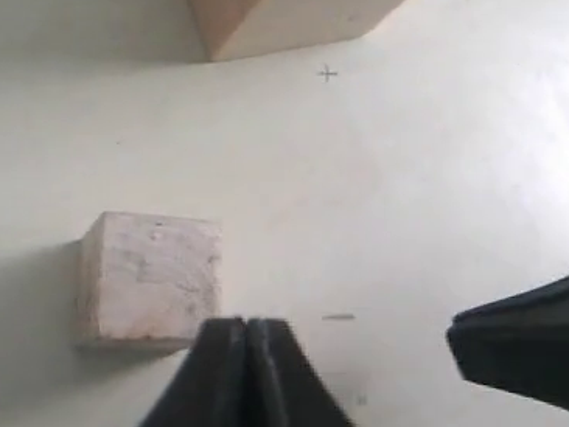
(1) At what distance from the camera does the spot at (x=501, y=41) appear (inches)?
Solution: 14.9 in
(2) If you measured straight from the spot at (x=423, y=416) to the spot at (x=378, y=138) with a ruler, what would you get (inches)?
Solution: 4.5 in
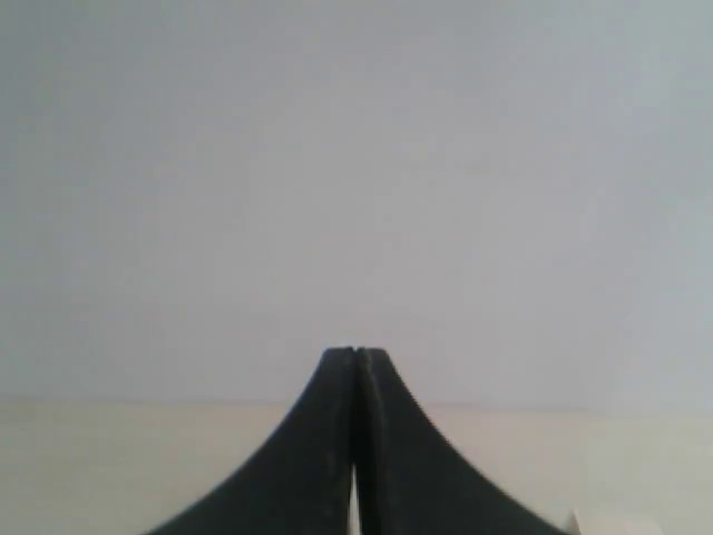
(3) At what distance from the camera does the spot at (x=164, y=377) appear (inches)?
Solution: 26.8 in
(4) If you measured straight from the spot at (x=28, y=154) to the spot at (x=485, y=188) with a ruler, what would you get (inches)?
Solution: 19.0 in
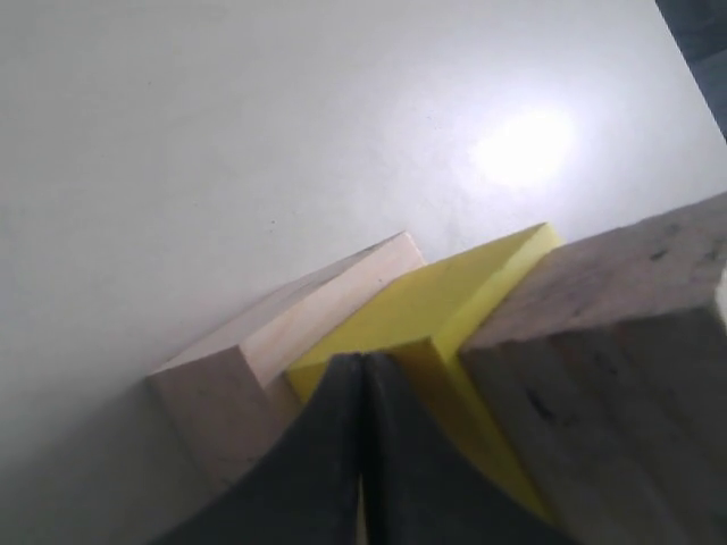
(5) At what distance from the camera does the spot at (x=328, y=27) appear (inches)?
Solution: 12.7 in
(6) If you measured straight from the spot at (x=22, y=370) to the spot at (x=337, y=192) with a ruler, what would you get (inches)?
Solution: 6.3 in
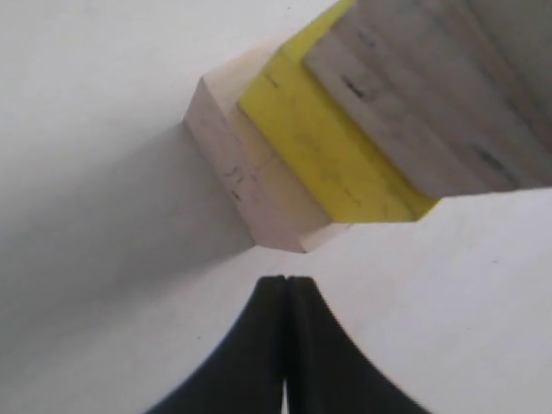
(7) At what distance from the camera does the spot at (x=264, y=329) appear (inches)?
Solution: 3.6 in
(8) If you measured straight from the spot at (x=249, y=405) to the spot at (x=10, y=260) with a ruler, what would you get (inches)?
Solution: 7.7 in
